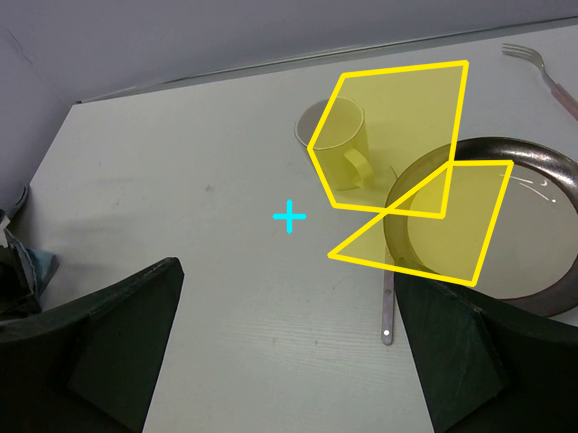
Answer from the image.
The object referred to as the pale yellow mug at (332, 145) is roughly 11.7 centimetres long.
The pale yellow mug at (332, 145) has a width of 7.4 centimetres.
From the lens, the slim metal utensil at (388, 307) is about 40.0 centimetres away.
